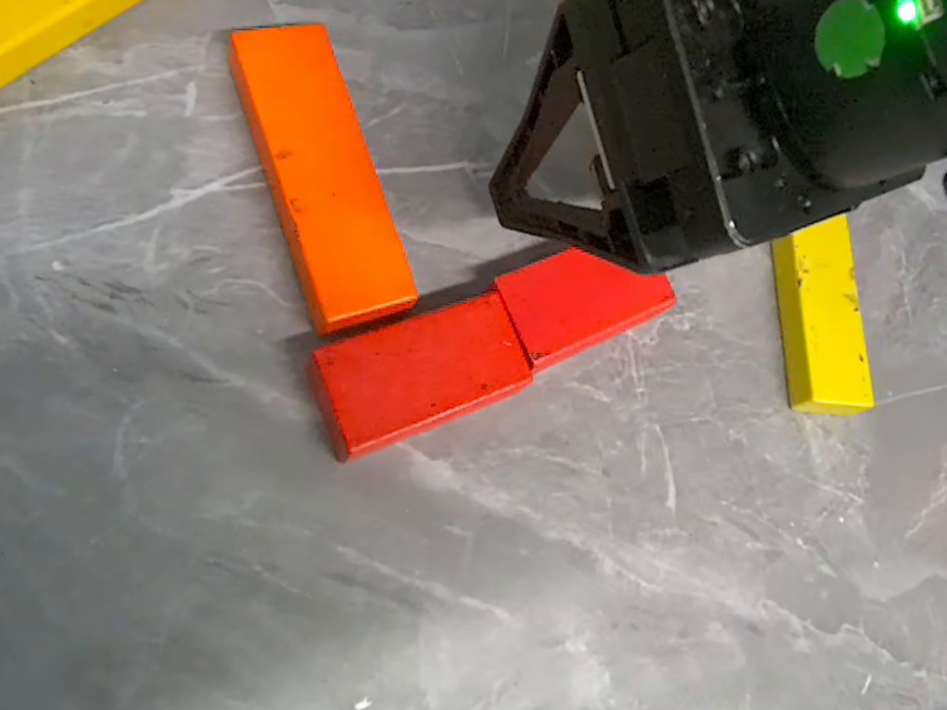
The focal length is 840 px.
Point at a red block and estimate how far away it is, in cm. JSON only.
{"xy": [415, 373], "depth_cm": 24.1}
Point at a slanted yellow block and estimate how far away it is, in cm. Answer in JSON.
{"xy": [832, 284], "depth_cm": 32.1}
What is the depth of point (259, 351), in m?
0.239
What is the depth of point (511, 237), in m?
0.285
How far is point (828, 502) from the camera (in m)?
0.307
